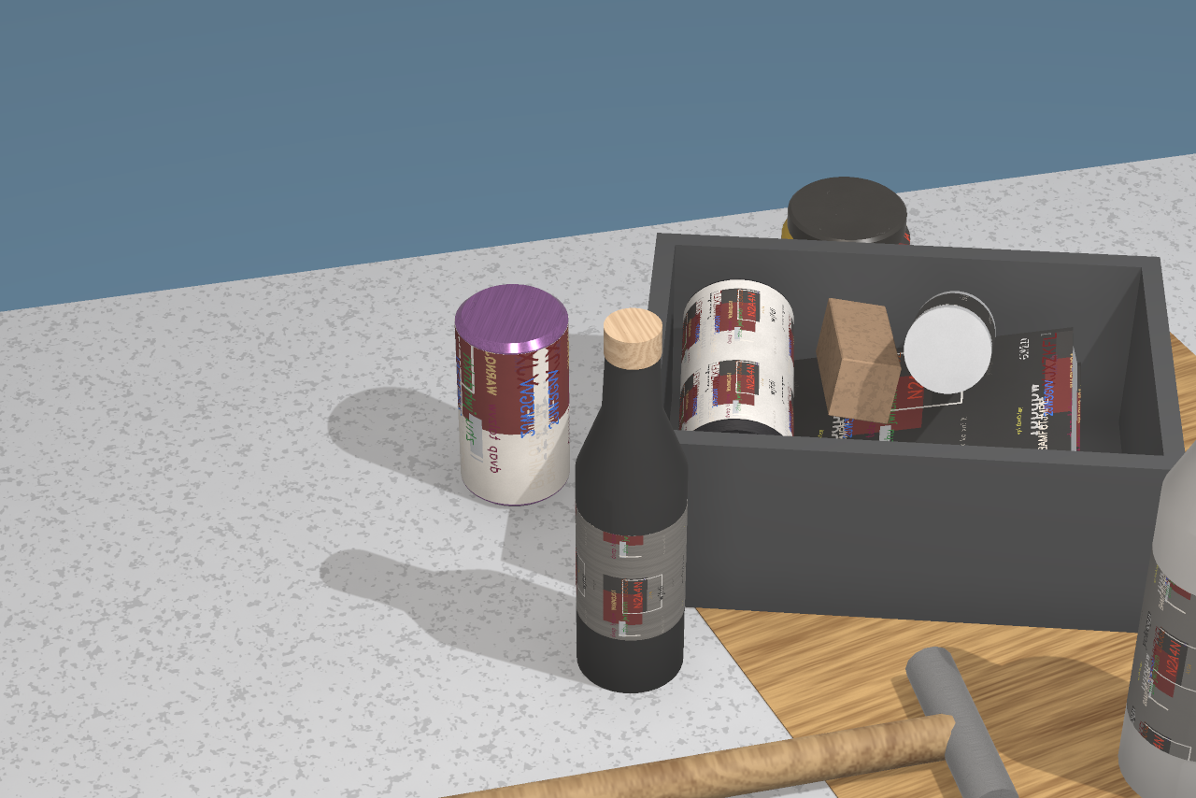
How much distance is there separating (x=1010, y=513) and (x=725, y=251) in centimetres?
25.4

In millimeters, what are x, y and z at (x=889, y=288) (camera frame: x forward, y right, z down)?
(1664, 175, -67)

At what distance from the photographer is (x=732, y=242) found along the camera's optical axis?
65.32 inches

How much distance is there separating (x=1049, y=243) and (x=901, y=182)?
61.65 inches

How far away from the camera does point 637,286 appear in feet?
6.01

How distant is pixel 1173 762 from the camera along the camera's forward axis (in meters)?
1.44

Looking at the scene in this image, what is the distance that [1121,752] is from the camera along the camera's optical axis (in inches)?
58.13

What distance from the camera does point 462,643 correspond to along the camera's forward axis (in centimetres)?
156.1

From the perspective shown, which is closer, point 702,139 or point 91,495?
point 91,495

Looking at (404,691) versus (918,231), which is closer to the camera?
(404,691)

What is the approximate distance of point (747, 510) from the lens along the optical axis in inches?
60.40

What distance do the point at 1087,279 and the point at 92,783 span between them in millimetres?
648

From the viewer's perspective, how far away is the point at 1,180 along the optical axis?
3430mm

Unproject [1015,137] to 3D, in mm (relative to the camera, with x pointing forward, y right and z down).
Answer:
(3505, 528, -331)

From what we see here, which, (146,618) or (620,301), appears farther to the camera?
(620,301)

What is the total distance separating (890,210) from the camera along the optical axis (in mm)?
1698

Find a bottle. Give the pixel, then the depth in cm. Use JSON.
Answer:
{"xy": [631, 520], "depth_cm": 145.1}

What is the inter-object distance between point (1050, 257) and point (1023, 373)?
0.08 metres
